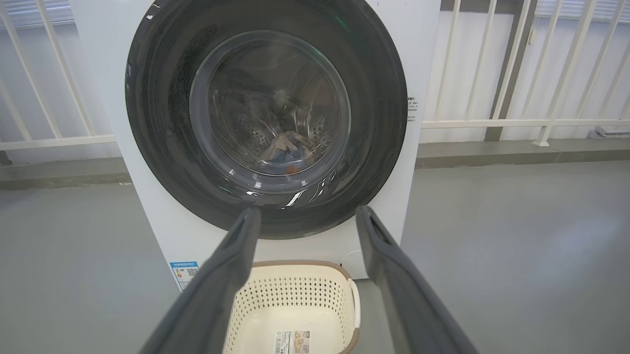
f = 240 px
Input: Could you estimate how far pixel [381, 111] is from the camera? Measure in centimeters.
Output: 39.6 centimeters
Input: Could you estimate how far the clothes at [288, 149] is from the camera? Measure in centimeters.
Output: 49.1 centimeters
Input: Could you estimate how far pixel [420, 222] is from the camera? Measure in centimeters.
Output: 87.1 centimeters
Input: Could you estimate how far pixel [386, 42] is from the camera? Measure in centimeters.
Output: 35.0 centimeters
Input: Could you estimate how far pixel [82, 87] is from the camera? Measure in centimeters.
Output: 110.8 centimeters
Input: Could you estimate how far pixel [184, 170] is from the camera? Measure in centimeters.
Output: 43.3 centimeters
